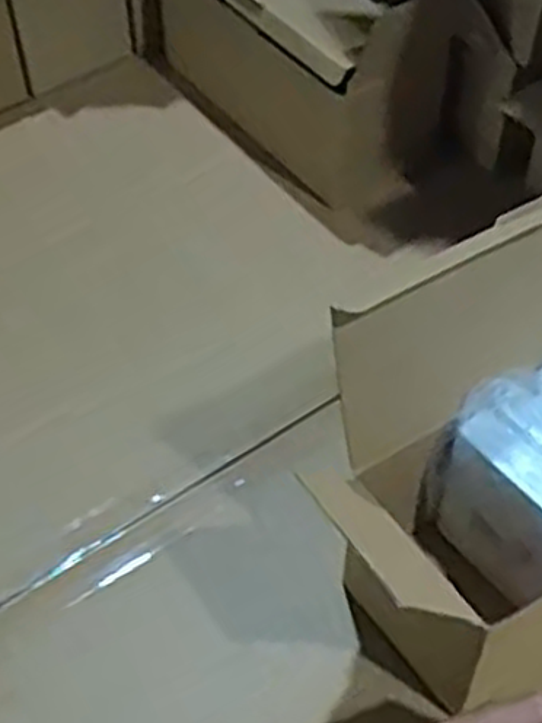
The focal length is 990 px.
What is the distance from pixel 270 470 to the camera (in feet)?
1.82

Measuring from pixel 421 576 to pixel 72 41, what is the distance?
510mm

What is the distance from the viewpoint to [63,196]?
2.292 feet

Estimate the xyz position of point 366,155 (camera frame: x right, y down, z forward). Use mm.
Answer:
(63, -134, 650)

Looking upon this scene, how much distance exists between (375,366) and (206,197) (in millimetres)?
323

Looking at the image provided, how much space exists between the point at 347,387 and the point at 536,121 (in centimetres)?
31.5

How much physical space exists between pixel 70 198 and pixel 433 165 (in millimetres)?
257

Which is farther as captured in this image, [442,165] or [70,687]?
[442,165]

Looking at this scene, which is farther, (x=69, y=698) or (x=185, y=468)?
(x=185, y=468)

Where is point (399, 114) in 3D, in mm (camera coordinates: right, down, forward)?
(82, -156, 630)

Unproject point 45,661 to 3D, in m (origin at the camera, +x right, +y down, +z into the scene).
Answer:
(-0.109, 0.146, 0.485)

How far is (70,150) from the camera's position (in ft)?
2.36

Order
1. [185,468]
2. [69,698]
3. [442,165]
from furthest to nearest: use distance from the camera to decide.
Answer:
[442,165], [185,468], [69,698]

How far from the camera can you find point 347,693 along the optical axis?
467 mm

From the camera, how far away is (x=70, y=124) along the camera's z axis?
735 mm

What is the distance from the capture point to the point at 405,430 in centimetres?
44.2

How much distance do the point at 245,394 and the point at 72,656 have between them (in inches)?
6.98

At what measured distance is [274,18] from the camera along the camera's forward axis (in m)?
0.65

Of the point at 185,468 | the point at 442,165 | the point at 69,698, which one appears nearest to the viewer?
the point at 69,698

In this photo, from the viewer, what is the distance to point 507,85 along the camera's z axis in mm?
647

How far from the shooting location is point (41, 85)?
0.76m

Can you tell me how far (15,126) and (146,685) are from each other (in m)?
0.43
